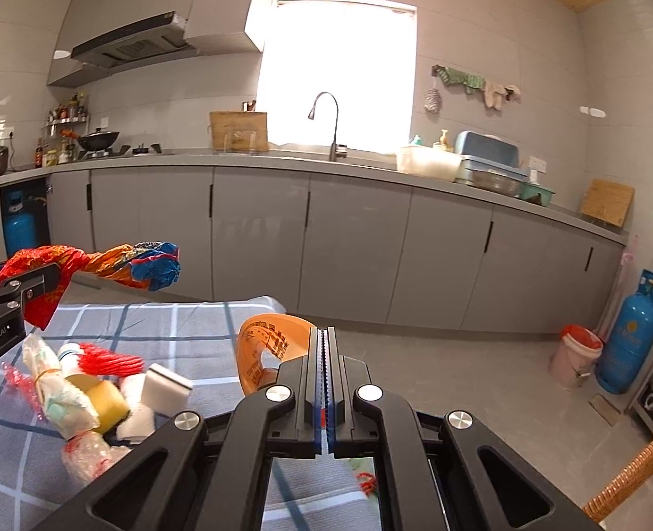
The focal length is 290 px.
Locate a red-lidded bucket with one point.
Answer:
[577,351]

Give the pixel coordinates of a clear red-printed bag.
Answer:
(86,455)

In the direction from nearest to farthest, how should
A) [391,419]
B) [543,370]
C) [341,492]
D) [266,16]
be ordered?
1. [391,419]
2. [341,492]
3. [543,370]
4. [266,16]

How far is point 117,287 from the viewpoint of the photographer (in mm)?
1393

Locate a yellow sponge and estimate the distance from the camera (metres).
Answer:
(105, 403), 0.230 metres

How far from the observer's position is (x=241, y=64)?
4.786 feet

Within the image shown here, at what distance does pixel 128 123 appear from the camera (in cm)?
157.3

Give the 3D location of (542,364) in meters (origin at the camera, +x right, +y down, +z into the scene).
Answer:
(1.183, 0.539, 1.199)

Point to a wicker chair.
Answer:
[632, 470]

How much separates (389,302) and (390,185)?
531 mm

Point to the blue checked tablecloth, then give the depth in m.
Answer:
(166, 328), 0.449 m

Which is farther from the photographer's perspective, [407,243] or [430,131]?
[430,131]

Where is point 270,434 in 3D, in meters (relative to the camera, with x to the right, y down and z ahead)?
(-0.014, 0.044, 0.066)

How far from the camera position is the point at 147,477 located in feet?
0.153

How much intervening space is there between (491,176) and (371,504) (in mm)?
1391

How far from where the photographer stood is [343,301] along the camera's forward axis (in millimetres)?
1339

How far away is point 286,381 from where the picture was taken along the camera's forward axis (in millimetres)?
90

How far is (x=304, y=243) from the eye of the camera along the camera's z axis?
1249mm

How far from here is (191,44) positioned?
1.206m

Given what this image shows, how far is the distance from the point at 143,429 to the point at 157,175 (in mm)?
1250

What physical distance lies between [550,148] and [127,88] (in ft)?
10.230

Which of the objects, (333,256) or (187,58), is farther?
(187,58)

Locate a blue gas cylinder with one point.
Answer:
(629, 332)
